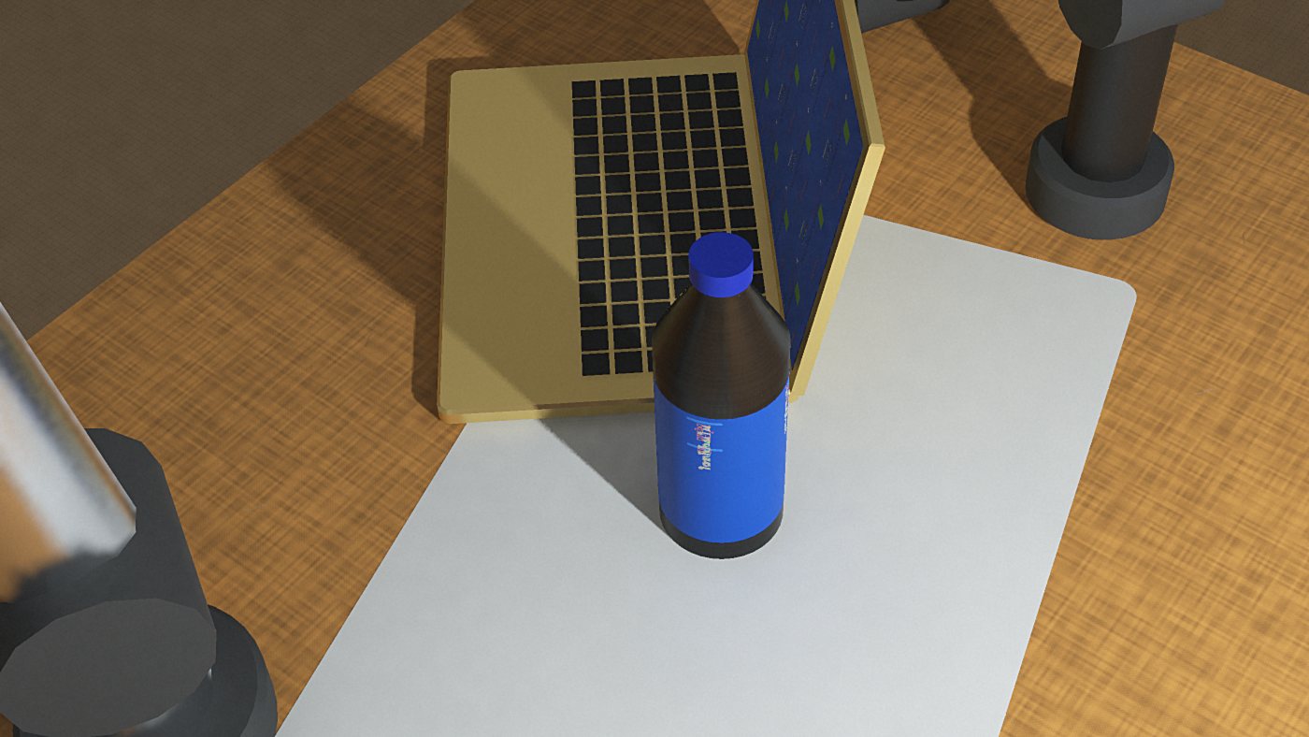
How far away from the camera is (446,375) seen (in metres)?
1.027

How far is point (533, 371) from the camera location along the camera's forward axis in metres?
1.027

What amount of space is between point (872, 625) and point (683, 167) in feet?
1.156

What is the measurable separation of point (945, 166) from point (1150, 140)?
0.128m

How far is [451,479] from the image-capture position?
0.991 meters

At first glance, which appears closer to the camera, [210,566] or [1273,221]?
[210,566]

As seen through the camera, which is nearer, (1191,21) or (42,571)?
(42,571)

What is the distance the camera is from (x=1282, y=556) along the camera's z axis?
941 millimetres

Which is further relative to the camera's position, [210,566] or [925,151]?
[925,151]

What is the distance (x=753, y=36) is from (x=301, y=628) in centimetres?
50.4

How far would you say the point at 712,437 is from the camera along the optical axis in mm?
874

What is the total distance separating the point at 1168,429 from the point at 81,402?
0.624m

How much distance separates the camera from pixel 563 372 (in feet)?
3.364

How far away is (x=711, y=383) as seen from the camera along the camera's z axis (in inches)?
33.35

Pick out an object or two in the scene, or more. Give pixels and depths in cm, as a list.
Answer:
- laptop (629, 199): 111.9 cm

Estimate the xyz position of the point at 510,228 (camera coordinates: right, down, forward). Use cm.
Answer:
(-8.9, -8.7, 110.6)

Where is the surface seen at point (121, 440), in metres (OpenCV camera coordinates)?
(-0.241, 0.033, 0.803)

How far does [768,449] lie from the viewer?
2.935ft
